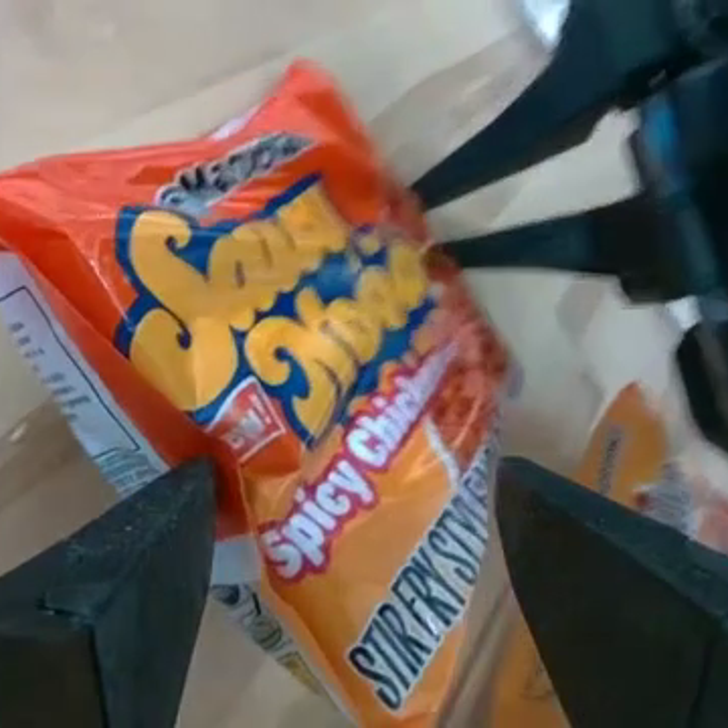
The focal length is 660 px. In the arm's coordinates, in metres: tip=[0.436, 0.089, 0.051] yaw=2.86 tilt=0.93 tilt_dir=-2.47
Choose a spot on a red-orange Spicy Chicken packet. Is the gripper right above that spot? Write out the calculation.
Red-orange Spicy Chicken packet: pixel (245, 330)
Where the gripper would land: (312, 494)
Error right in the image: about -0.015 m
Error up in the image: about 0.028 m
Image right, in the arm's axes = (cos(yaw), sin(yaw)) = (cos(2.86), sin(2.86)) = (-0.961, 0.278)
Image up, in the arm's axes = (-sin(yaw), cos(yaw)) = (-0.278, -0.961)
Move = error right * image right + error up * image up = -0.015 * (-0.961, 0.278) + 0.028 * (-0.278, -0.961) = (0.007, -0.031) m
New position = tip + move = (0.436, 0.089) + (0.007, -0.031) = (0.443, 0.058) m
Distance to move = sqrt(0.007^2 + (-0.031)^2) = 0.032 m
Lined up (within 0.02 m)? 0.032 >= 0.02, so no
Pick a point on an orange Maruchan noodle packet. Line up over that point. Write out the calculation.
Orange Maruchan noodle packet: pixel (631, 468)
Where the gripper would land: (312, 494)
Error right in the image: about 0.135 m
Error up in the image: about 0.022 m
Image right, in the arm's axes = (cos(yaw), sin(yaw)) = (cos(2.86), sin(2.86)) = (-0.961, 0.278)
Image up, in the arm's axes = (-sin(yaw), cos(yaw)) = (-0.278, -0.961)
Move = error right * image right + error up * image up = 0.135 * (-0.961, 0.278) + 0.022 * (-0.278, -0.961) = (-0.136, 0.016) m
New position = tip + move = (0.436, 0.089) + (-0.136, 0.016) = (0.300, 0.105) m
Distance to move = sqrt((-0.136)^2 + 0.016^2) = 0.137 m
Lined up already (within 0.02 m)? 0.137 >= 0.02, so no
